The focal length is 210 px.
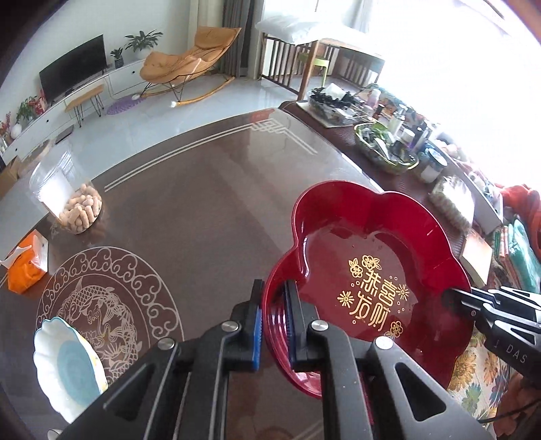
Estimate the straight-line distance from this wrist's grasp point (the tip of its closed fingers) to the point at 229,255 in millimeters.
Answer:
192

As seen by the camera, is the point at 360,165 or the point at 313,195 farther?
the point at 360,165

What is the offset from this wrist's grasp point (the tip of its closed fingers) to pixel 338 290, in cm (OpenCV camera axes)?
(4.8, 0.7, 1.4)

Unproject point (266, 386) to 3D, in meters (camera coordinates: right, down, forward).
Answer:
(-0.009, 0.203, 0.222)

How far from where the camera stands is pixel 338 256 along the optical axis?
0.156 m

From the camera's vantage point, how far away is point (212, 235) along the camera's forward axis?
12.75 inches

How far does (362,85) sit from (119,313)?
128.04 inches

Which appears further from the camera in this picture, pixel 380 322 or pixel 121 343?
pixel 121 343

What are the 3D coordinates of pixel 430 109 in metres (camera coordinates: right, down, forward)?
(2.038, -1.600, 1.744)

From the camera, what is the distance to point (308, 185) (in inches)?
16.09

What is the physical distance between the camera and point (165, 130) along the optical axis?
1.228 meters

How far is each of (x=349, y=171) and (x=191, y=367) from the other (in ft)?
1.591

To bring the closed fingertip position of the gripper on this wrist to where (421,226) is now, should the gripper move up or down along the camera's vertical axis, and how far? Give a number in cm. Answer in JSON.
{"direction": "up", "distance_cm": 4.1}

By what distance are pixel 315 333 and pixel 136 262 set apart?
1.034 feet

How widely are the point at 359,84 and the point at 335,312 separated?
10.405 ft

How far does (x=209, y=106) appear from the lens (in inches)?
56.63

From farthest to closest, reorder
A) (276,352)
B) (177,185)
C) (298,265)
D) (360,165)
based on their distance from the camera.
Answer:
1. (360,165)
2. (177,185)
3. (298,265)
4. (276,352)

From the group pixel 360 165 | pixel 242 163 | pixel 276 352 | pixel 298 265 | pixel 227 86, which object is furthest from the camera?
pixel 227 86

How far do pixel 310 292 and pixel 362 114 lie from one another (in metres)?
0.811

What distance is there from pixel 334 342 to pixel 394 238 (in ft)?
0.473

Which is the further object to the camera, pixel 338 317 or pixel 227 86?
pixel 227 86

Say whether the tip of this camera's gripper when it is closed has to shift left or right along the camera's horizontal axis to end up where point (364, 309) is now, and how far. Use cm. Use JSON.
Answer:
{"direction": "right", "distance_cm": 6.9}

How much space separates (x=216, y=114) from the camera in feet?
4.486

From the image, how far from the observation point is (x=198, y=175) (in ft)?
1.260

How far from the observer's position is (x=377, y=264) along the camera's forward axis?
0.158 meters

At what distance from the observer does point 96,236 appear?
285 mm

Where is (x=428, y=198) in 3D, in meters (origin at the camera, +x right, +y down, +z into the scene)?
(0.532, -0.119, 0.564)
